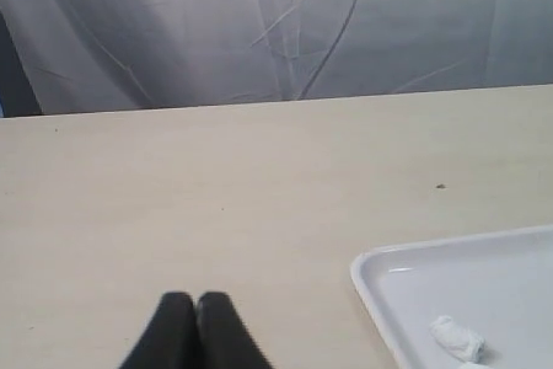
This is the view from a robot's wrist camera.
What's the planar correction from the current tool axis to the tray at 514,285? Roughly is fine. Move the gripper 0.20 meters right and 0.13 meters down.
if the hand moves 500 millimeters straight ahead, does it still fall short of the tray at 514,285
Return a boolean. False
